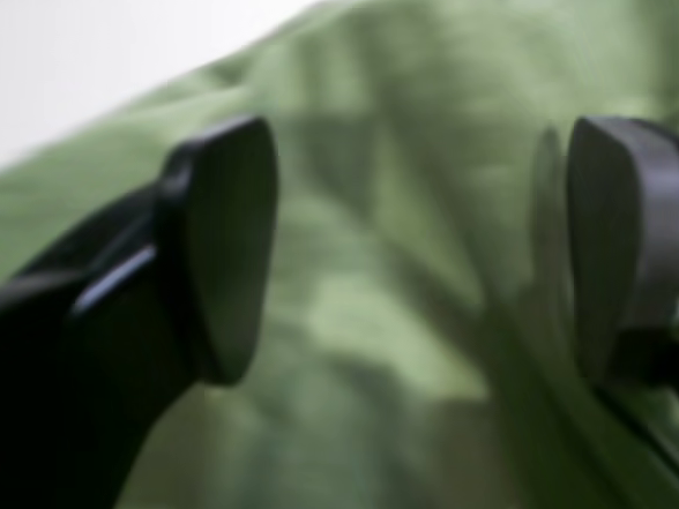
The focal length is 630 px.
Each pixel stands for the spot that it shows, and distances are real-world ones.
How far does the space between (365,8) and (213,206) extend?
0.104 metres

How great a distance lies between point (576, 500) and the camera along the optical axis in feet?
0.480

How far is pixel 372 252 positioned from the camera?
165 millimetres

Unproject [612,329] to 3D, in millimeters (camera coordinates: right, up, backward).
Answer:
(37, -10, -82)

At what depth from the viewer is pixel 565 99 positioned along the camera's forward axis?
16.4cm

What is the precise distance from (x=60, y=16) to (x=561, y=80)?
143 millimetres

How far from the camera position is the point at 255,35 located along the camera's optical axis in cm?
18.2

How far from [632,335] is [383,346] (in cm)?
8.5

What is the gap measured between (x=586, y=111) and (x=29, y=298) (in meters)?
0.143

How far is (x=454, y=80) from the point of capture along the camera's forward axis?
0.169 metres

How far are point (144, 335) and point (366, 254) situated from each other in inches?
3.44

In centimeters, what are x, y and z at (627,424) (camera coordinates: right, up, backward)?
(7.0, -4.1, -14.5)

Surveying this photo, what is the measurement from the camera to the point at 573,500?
0.480ft

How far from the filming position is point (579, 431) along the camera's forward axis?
0.148 meters

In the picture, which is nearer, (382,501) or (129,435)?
(129,435)

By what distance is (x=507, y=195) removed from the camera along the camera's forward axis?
159mm

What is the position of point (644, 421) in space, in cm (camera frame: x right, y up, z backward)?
(7.4, -4.0, -14.5)

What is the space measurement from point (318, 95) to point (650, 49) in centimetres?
9.3

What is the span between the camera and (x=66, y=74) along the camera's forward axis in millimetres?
186

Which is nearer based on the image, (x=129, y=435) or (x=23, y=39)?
(x=129, y=435)
